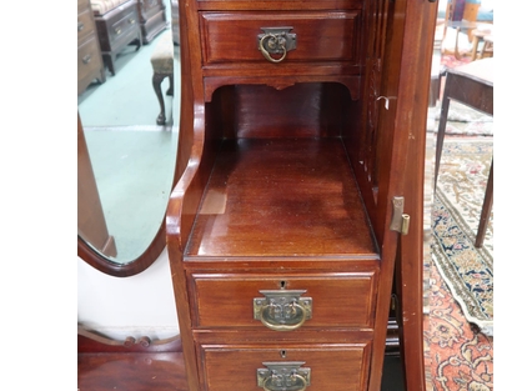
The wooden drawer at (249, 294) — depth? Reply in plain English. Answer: The distance from the camera to the wooden drawer at (249, 294) is 827 mm.
